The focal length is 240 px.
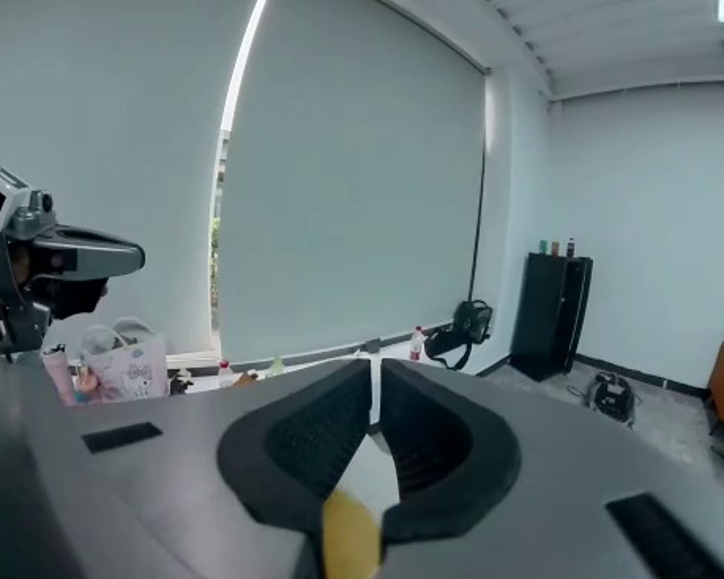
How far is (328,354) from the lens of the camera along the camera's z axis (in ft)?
4.411

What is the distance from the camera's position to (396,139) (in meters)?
1.146

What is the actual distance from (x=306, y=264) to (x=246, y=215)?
0.340 meters

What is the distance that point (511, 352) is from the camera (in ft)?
6.507

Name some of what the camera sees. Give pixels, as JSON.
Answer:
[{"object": "yellow cushion", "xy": [350, 541]}]

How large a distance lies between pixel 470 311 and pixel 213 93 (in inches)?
77.41

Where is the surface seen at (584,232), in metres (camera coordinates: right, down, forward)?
(2.118, -0.452, 1.711)

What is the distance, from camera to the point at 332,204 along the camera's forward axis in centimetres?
106.8

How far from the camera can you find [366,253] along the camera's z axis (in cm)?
124.0

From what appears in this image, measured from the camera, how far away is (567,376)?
171.8cm

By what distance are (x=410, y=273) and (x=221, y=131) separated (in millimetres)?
1231

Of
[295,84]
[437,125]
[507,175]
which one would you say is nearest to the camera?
[295,84]

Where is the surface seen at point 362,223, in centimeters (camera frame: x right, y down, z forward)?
(-0.2, -33.4, 117.8)

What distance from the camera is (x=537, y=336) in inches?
68.74

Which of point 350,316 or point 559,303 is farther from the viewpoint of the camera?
point 559,303

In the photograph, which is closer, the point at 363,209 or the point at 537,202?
the point at 363,209

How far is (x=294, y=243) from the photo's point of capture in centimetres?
102.9

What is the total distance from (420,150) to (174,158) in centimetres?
126.7
